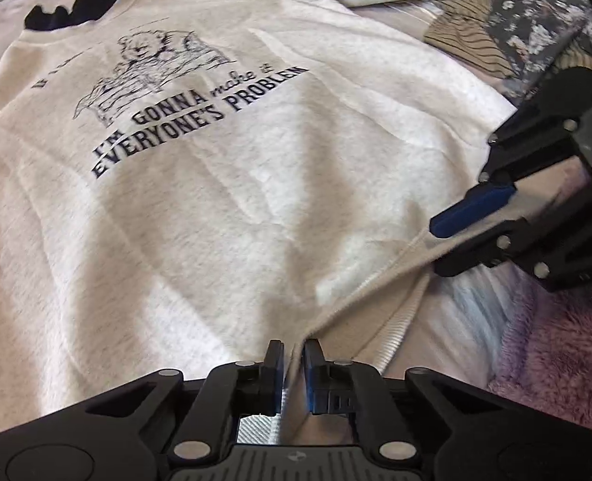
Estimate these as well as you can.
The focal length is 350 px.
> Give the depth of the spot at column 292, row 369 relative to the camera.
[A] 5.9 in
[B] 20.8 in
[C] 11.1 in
A
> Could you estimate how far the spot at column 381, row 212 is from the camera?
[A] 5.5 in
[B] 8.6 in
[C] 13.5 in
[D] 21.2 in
B
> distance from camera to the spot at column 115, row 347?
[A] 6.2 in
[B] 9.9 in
A
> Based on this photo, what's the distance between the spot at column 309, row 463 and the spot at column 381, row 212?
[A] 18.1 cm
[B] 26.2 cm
A
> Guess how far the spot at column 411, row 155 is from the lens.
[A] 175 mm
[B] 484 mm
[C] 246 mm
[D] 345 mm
C
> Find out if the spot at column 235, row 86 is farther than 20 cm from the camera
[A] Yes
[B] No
A
